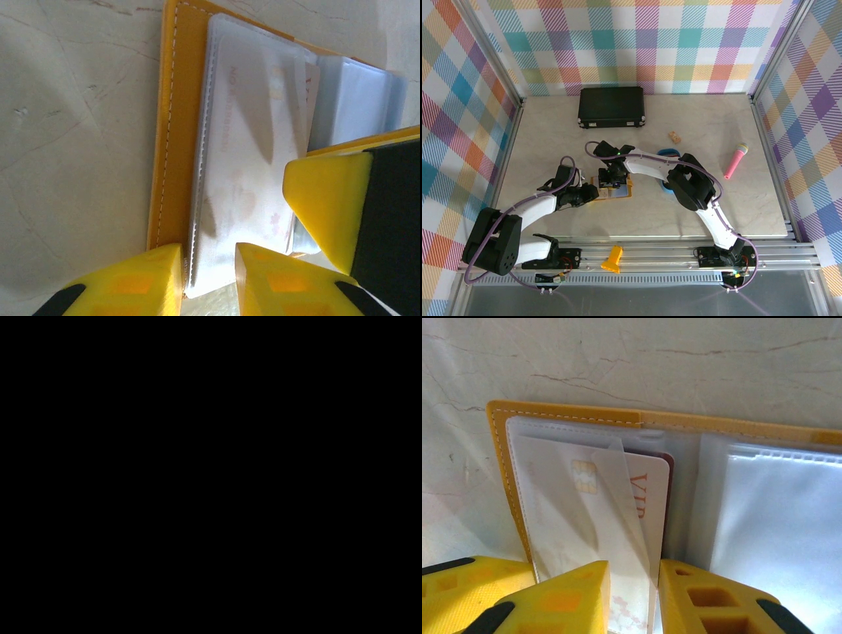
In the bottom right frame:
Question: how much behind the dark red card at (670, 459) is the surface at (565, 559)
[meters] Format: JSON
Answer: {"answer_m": 0.031}

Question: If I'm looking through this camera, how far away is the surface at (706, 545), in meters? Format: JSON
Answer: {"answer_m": 0.082}

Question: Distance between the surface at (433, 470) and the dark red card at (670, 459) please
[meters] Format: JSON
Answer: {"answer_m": 0.132}

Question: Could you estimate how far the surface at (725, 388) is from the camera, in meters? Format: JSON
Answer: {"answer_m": 0.067}

